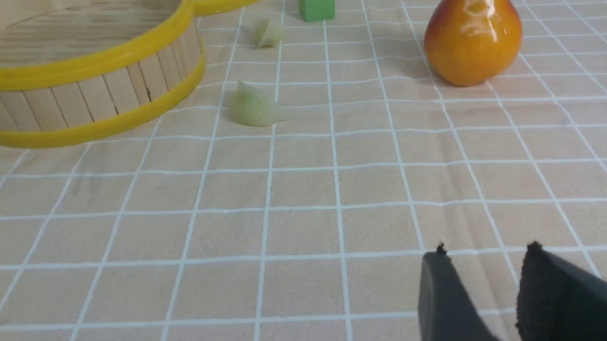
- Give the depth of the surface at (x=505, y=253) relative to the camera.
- 26.0 cm
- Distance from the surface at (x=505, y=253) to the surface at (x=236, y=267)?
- 16.0 cm
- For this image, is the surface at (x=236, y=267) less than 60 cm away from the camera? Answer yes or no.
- yes
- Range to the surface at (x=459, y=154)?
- 32.9 cm
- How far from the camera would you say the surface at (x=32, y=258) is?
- 27.4 cm
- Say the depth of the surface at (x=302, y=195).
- 30.5 cm
